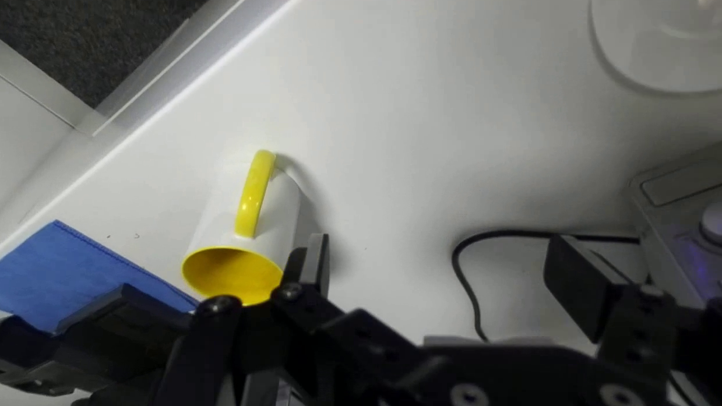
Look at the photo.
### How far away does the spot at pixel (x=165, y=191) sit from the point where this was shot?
Roughly 0.383 metres

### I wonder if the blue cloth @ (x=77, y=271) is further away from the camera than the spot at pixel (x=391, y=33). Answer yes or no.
Yes

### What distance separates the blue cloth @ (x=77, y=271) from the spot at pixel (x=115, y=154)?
Roughly 0.213 metres

